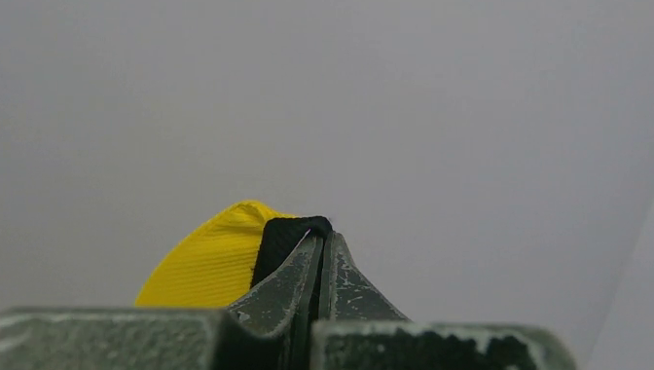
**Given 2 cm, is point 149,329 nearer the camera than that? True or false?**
False.

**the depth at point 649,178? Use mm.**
575 mm, roughly.

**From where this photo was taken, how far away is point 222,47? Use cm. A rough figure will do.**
Approximately 31 cm.

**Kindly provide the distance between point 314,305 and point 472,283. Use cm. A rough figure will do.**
My estimate is 46 cm.

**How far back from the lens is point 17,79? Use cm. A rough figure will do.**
Looks like 27 cm.

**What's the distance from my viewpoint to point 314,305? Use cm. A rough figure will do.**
The camera is 9 cm from point 314,305.

